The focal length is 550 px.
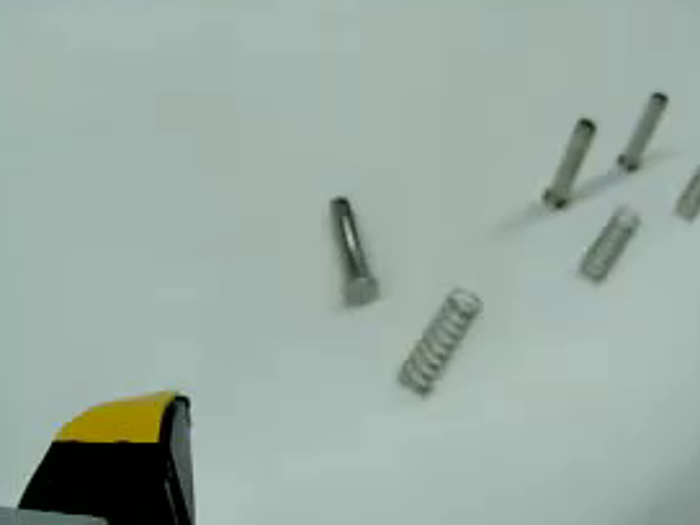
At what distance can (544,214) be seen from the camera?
0.298m

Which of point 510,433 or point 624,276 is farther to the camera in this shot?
point 624,276

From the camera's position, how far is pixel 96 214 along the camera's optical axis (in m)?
0.278

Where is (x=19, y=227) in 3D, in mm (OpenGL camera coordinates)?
(-187, 9, -267)

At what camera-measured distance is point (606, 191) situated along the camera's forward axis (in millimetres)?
312

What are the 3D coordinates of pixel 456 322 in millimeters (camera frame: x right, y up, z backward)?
(49, -29, -251)

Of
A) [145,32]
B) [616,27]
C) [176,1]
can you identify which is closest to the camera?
[145,32]

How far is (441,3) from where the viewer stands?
44.6 cm

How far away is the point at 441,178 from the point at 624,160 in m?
0.128

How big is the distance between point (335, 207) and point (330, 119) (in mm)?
82

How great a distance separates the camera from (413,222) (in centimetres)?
29.0

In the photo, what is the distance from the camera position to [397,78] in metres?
0.369

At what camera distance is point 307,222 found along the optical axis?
0.286m

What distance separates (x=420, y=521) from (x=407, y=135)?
8.92 inches

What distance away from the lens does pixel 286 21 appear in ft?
1.337

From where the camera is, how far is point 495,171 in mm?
317

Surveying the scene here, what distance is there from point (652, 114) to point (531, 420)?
0.663ft

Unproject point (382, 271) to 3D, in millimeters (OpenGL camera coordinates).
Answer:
(16, -4, -269)

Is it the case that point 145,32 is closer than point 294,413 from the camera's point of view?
No

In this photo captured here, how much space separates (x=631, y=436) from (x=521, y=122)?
222 millimetres

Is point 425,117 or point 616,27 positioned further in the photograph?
point 616,27

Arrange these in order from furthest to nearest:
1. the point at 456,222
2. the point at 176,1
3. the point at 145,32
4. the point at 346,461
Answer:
the point at 176,1, the point at 145,32, the point at 456,222, the point at 346,461

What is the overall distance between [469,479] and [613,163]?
234mm
